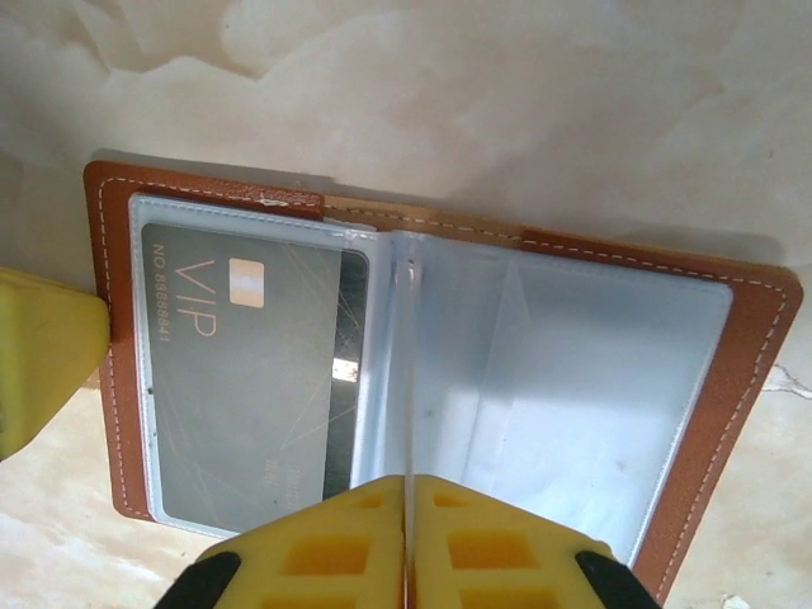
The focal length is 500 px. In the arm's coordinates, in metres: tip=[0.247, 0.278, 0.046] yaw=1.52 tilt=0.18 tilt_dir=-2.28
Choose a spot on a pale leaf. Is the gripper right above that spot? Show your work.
Pale leaf: pixel (409, 368)
Going straight down, the gripper lands at: (426, 411)
Offset right in the picture ≈ -0.005 m
Offset up in the picture ≈ 0.011 m
Picture right, in the arm's axes = (cos(yaw), sin(yaw)) = (cos(1.52), sin(1.52)) = (0.051, 0.999)
Picture up, in the arm's axes = (-sin(yaw), cos(yaw)) = (-0.999, 0.051)
Move = offset right × picture right + offset up × picture up = -0.005 × (0.051, 0.999) + 0.011 × (-0.999, 0.051) = (-0.011, -0.004) m
Target = tip + move = (0.247, 0.278) + (-0.011, -0.004) = (0.236, 0.274) m
Length of the move = √((-0.011)² + (-0.004)²) = 0.012 m
Lined up (within 0.02 m)? 0.012 < 0.02, so yes
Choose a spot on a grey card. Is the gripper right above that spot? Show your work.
Grey card: pixel (242, 382)
Going straight down, the gripper lands at: (426, 411)
Offset right in the picture ≈ -0.046 m
Offset up in the picture ≈ 0.006 m
Picture right, in the arm's axes = (cos(yaw), sin(yaw)) = (cos(1.52), sin(1.52)) = (0.051, 0.999)
Picture up, in the arm's axes = (-sin(yaw), cos(yaw)) = (-0.999, 0.051)
Move = offset right × picture right + offset up × picture up = -0.046 × (0.051, 0.999) + 0.006 × (-0.999, 0.051) = (-0.008, -0.046) m
Target = tip + move = (0.247, 0.278) + (-0.008, -0.046) = (0.239, 0.232) m
Length of the move = √((-0.008)² + (-0.046)²) = 0.047 m
Lined up (within 0.02 m)? 0.047 ≥ 0.02, so no
